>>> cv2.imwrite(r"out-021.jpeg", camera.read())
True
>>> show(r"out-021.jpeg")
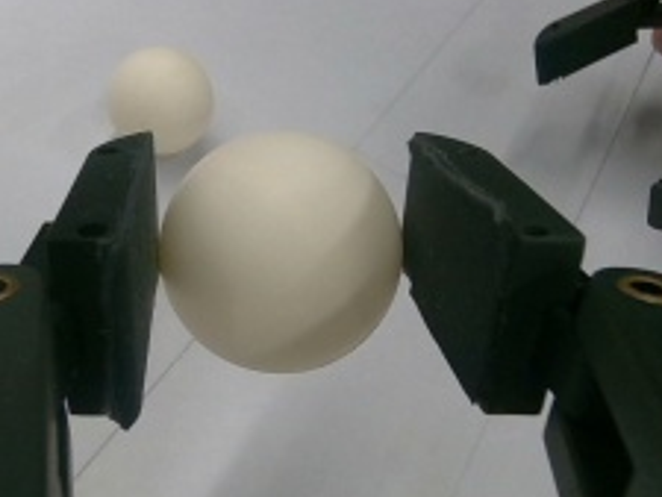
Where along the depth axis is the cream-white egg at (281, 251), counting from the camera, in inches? The cream-white egg at (281, 251) sits about 3.8 inches away.
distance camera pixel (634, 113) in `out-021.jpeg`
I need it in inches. Its depth is about 13.2 inches.
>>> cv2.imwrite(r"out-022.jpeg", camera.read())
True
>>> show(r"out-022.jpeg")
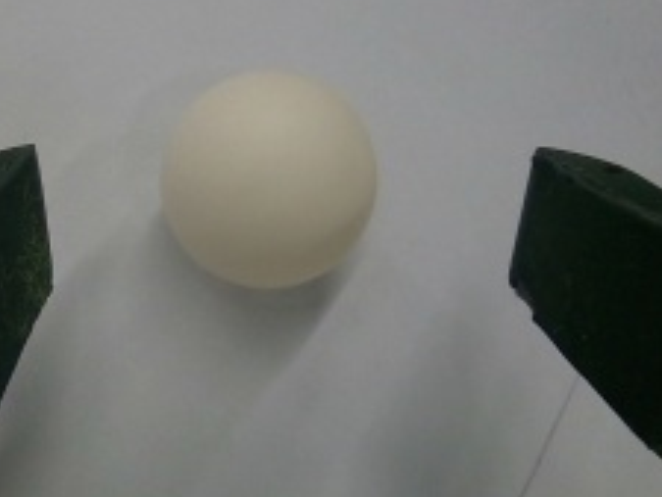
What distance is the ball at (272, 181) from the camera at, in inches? The camera is 4.0 inches from the ball at (272, 181).
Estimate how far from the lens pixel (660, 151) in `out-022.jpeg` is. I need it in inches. Looks like 7.5 inches.
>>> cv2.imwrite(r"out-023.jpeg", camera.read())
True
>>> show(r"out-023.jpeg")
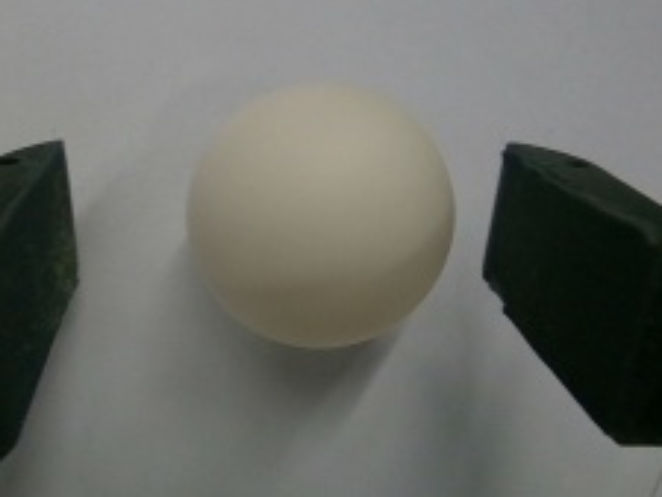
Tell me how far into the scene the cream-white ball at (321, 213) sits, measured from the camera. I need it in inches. Depth: 3.2 inches.
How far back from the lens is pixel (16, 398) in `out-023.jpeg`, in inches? Its depth is about 2.8 inches.
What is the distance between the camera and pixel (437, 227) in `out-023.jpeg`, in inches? That's 3.3 inches.
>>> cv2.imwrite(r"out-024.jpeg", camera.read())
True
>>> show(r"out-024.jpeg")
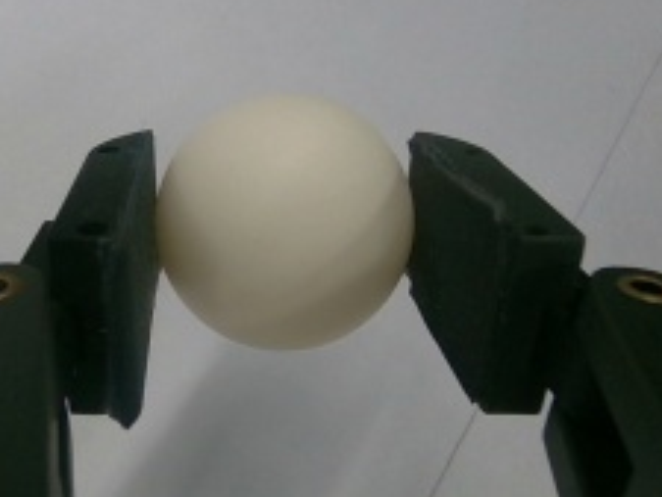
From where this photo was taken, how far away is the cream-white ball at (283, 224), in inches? Its depth is about 3.6 inches.
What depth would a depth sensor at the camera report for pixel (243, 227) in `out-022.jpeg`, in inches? Its depth is about 4.1 inches.
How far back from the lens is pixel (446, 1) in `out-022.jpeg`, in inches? Pixel (446, 1) in `out-022.jpeg` sits about 7.4 inches away.
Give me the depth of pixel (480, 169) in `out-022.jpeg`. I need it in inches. Close to 6.5 inches.
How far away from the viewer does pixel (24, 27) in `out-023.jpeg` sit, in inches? The depth is 4.6 inches.
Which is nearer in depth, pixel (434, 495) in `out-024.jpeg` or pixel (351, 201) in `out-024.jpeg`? pixel (351, 201) in `out-024.jpeg`
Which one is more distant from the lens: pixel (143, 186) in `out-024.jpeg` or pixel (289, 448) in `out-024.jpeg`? That would be pixel (289, 448) in `out-024.jpeg`.
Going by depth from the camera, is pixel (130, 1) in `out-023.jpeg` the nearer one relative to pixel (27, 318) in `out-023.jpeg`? No.
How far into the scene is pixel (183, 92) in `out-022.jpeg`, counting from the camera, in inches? It's roughly 5.7 inches from the lens.
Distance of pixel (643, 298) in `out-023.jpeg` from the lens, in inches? 3.0 inches or so.
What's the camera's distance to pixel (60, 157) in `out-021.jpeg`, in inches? 9.1 inches, roughly.
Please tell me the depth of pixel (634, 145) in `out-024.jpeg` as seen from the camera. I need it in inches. It's about 9.4 inches away.
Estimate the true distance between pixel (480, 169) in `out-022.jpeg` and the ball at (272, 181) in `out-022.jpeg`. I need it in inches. That's roughly 3.1 inches.
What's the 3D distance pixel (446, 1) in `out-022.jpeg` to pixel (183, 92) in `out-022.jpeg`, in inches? I get 3.4 inches.
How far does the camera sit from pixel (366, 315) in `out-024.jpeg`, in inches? 4.2 inches.
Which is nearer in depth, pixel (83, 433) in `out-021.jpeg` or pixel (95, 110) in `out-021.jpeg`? Pixel (83, 433) in `out-021.jpeg` is the nearer one.
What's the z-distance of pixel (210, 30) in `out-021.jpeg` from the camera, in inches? Roughly 11.7 inches.
